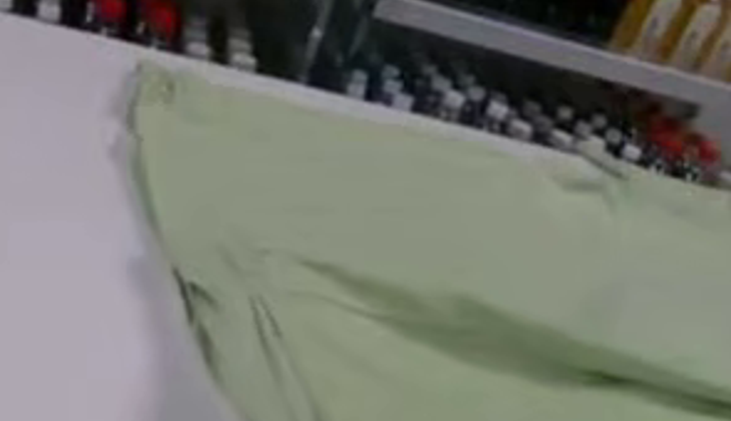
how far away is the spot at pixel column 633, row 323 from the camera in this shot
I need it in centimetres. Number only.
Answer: 40.7
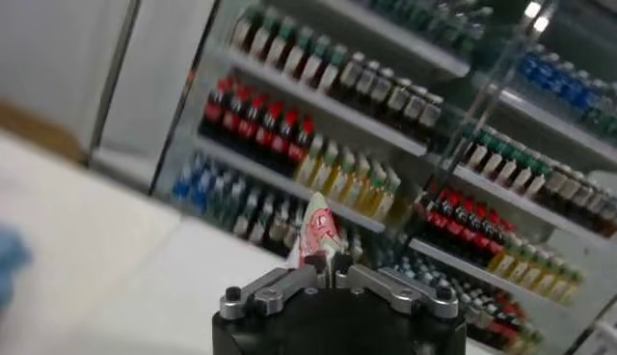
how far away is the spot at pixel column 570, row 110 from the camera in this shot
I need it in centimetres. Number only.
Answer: 129.0
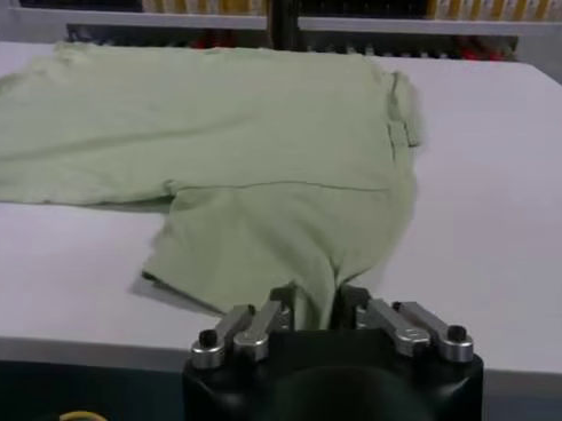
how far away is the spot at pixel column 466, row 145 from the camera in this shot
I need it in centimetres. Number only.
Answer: 39.0
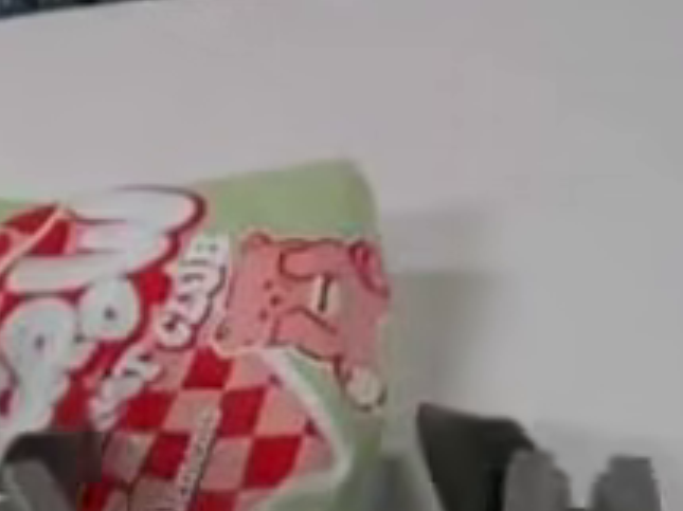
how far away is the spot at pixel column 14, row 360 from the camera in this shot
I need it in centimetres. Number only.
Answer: 25.4
